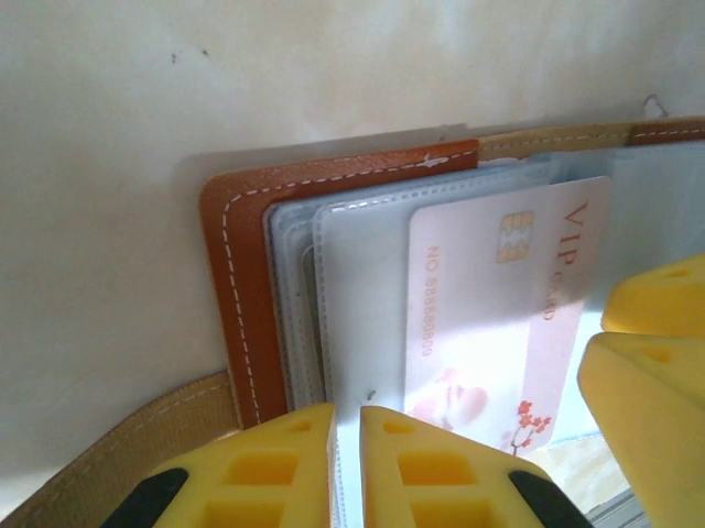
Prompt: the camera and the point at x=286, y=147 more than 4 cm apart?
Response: yep

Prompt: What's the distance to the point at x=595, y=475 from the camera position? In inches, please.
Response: 7.8 in

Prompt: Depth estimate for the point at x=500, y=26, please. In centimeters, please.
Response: 8.6 cm

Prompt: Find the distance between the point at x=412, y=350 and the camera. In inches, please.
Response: 3.8 in

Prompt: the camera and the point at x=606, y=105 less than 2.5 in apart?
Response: nope

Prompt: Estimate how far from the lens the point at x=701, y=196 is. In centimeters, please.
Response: 10.8 cm

